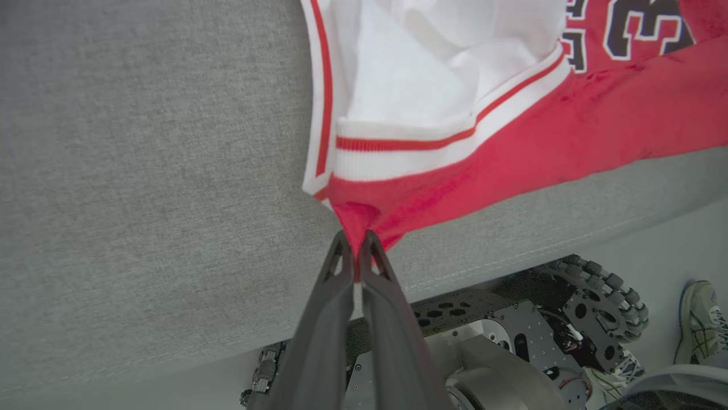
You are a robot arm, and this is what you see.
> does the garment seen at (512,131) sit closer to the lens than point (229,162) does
no
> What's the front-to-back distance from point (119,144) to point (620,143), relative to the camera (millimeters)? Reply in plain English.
Just about 61 mm.
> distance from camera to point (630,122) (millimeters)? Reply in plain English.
About 183 mm from the camera.
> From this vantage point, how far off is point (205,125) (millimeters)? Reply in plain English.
It's roughly 134 mm from the lens.
